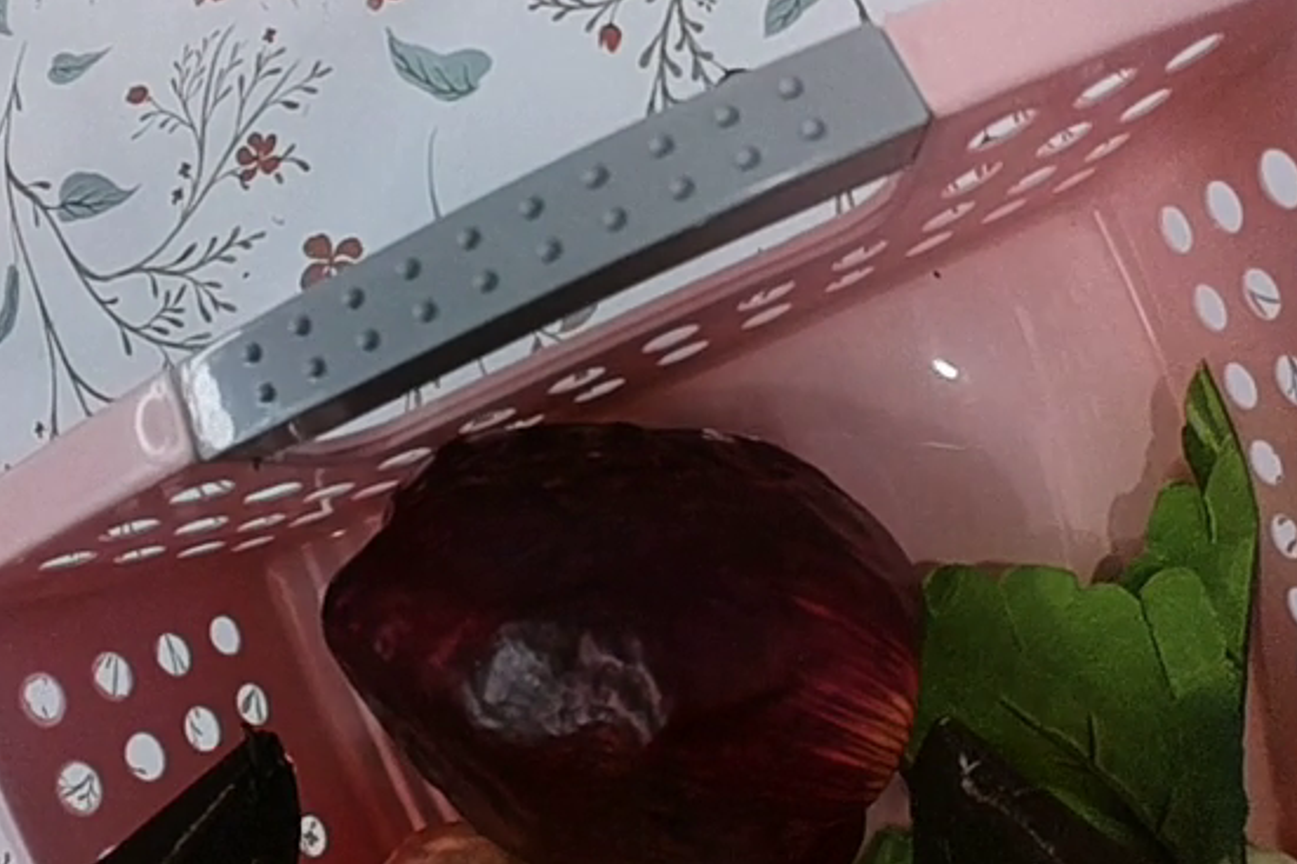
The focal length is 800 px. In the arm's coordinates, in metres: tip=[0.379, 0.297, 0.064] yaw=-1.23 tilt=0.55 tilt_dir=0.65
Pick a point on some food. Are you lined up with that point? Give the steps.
Food: at (632, 641)
Where the gripper would land: (603, 774)
Offset right in the image ~ 0.005 m
Offset up in the image ~ 0.021 m
Image right, in the arm's axes = (cos(yaw), sin(yaw)) = (cos(-1.23), sin(-1.23)) = (0.334, -0.942)
Image up, in the arm's axes = (-sin(yaw), cos(yaw)) = (0.942, 0.334)
Move = offset right * image right + offset up * image up = 0.005 * (0.334, -0.942) + 0.021 * (0.942, 0.334) = (0.021, 0.002) m
New position = tip + move = (0.379, 0.297) + (0.021, 0.002) = (0.400, 0.299) m
Length of the move = sqrt(0.021**2 + 0.002**2) = 0.021 m
Lined up (within 0.02 m)? 0.021 >= 0.02, so no
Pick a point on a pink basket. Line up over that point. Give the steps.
Pink basket: at (1102, 215)
Where the gripper would land: (603, 774)
Offset right in the image ~ 0.093 m
Offset up in the image ~ 0.083 m
Image right, in the arm's axes = (cos(yaw), sin(yaw)) = (cos(-1.23), sin(-1.23)) = (0.334, -0.942)
Image up, in the arm's axes = (-sin(yaw), cos(yaw)) = (0.942, 0.334)
Move = offset right * image right + offset up * image up = 0.093 * (0.334, -0.942) + 0.083 * (0.942, 0.334) = (0.109, -0.060) m
New position = tip + move = (0.379, 0.297) + (0.109, -0.060) = (0.488, 0.237) m
Length of the move = sqrt(0.109**2 + (-0.060)**2) = 0.124 m
Lined up before moving (within 0.02 m)? 0.124 >= 0.02, so no
